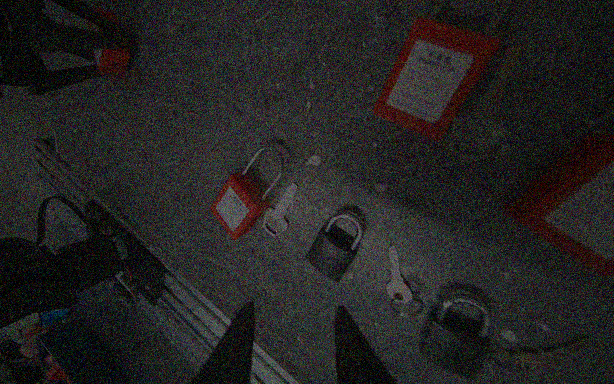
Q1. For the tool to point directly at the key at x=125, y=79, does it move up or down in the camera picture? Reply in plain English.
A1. Move the hand up.

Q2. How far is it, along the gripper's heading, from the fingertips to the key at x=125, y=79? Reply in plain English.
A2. 214 millimetres in the pointing direction.

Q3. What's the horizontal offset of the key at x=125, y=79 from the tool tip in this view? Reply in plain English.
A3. 188 millimetres to the left, more or less.

